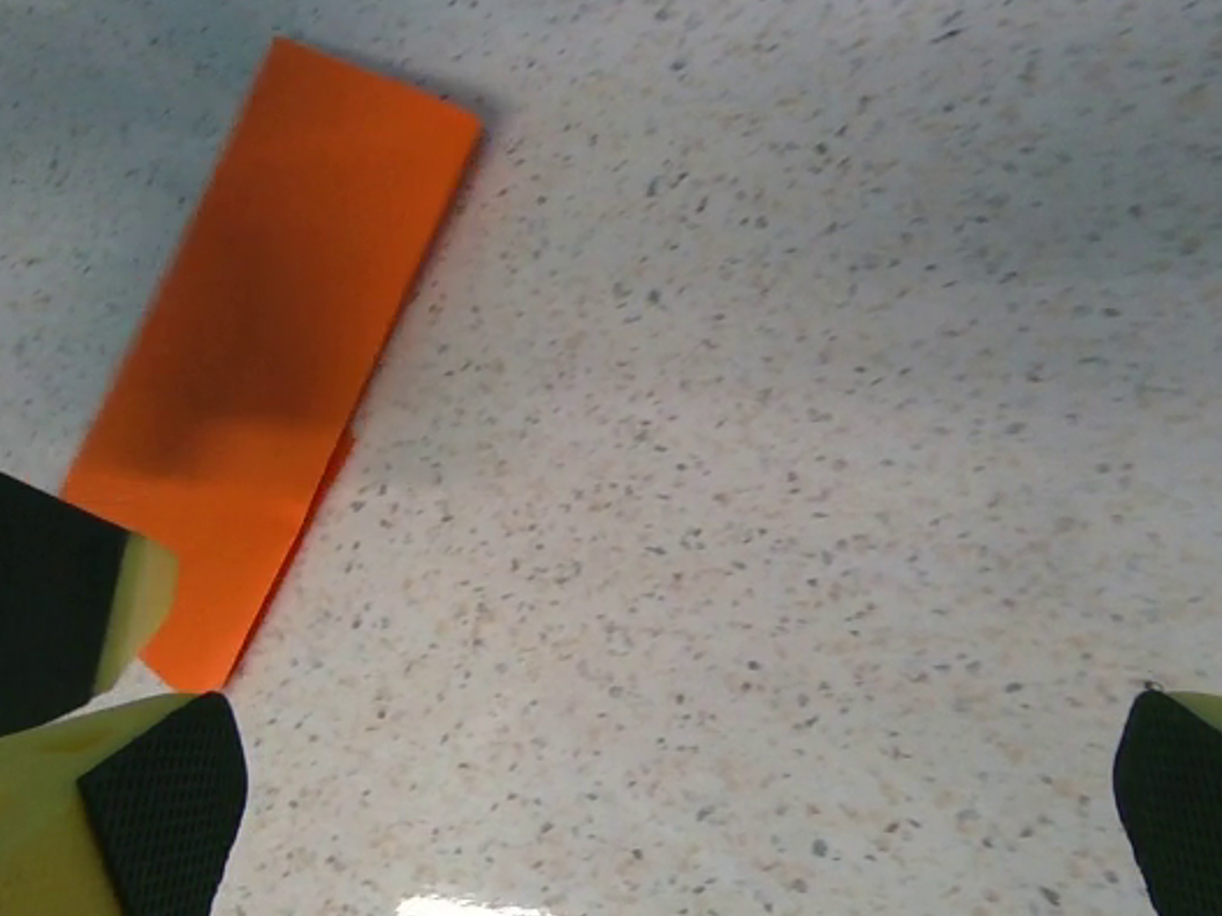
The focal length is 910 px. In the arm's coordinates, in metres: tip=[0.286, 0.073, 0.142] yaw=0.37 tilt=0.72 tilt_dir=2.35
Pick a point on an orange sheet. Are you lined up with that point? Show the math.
Orange sheet: at (221, 437)
Spot straight below the gripper: (864, 645)
Gap right in the image ≈ -0.203 m
Gap up in the image ≈ 0.062 m
Image right, in the arm's axes = (cos(yaw), sin(yaw)) = (cos(0.37), sin(0.37)) = (0.932, 0.362)
Image up, in the arm's axes = (-sin(yaw), cos(yaw)) = (-0.362, 0.932)
Move = gap right × image right + gap up × image up = -0.203 × (0.932, 0.362) + 0.062 × (-0.362, 0.932) = (-0.212, -0.016) m
New position = tip + move = (0.286, 0.073) + (-0.212, -0.016) = (0.074, 0.057) m
Length of the move = √((-0.212)² + (-0.016)²) = 0.213 m
Lined up (within 0.02 m)? 0.213 ≥ 0.02, so no
